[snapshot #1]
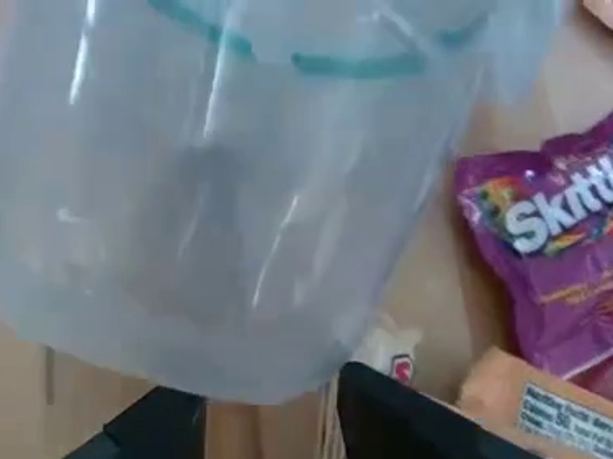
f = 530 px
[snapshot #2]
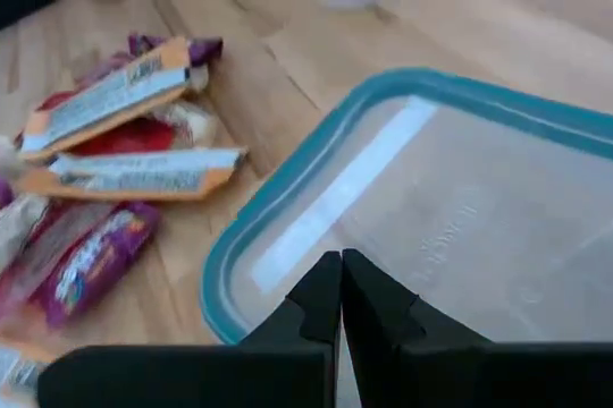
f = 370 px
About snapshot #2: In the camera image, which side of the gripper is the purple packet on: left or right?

Left

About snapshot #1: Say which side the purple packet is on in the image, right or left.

Right

